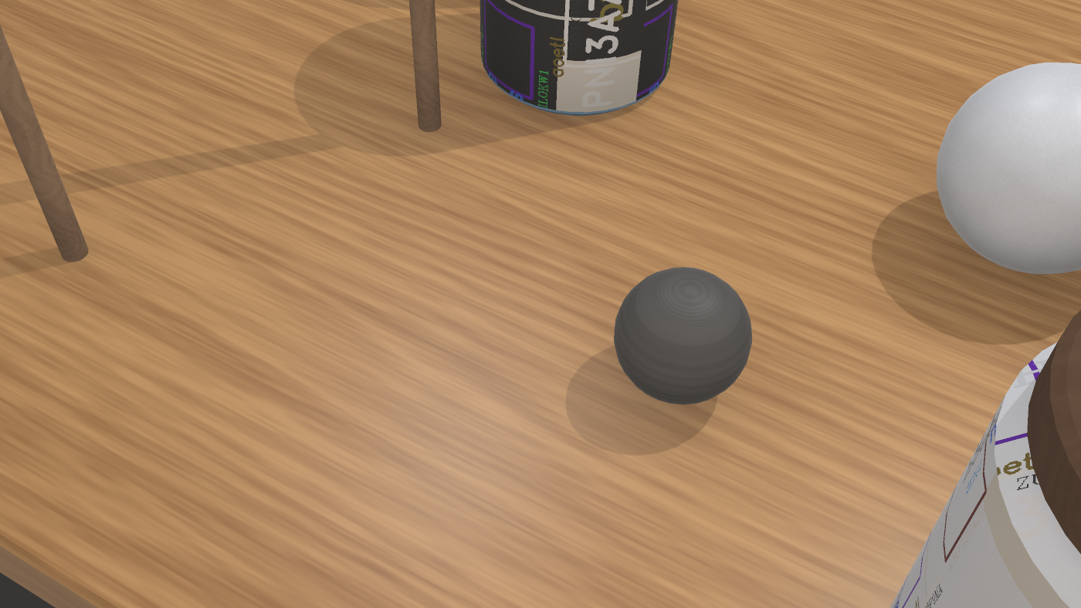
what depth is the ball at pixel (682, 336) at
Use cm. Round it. 31
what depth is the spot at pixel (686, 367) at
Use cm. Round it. 31
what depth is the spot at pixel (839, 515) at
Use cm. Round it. 32
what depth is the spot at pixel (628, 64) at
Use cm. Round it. 41
